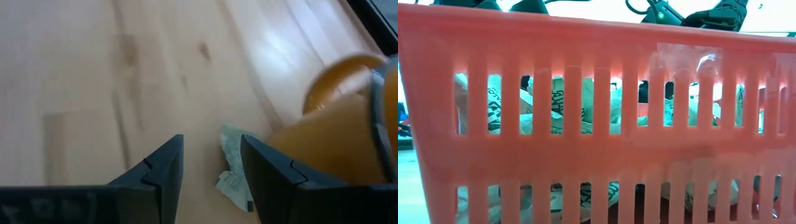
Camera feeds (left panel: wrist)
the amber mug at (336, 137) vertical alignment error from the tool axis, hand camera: up 0.4 inches
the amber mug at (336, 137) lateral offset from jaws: right 2.2 inches
